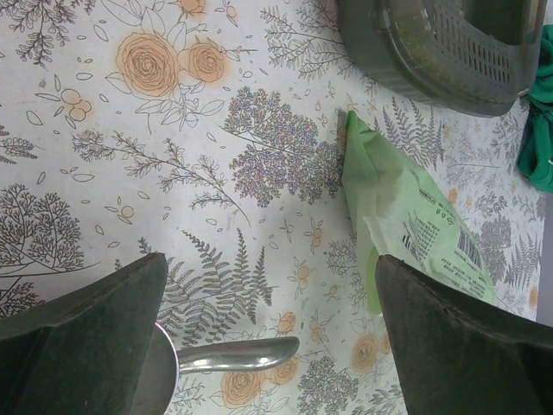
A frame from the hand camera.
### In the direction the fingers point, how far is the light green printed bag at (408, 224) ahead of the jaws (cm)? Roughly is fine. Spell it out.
eleven centimetres

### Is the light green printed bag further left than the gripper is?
no

